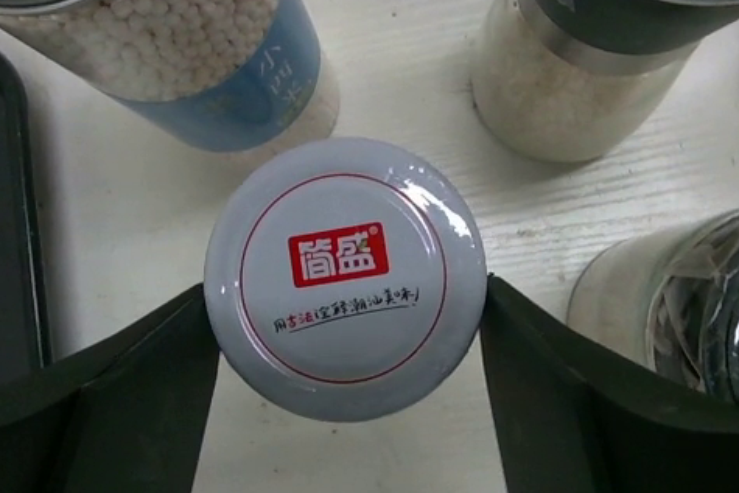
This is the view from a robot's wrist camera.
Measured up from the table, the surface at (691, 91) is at 0.0 inches.
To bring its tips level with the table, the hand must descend 3.0 inches.
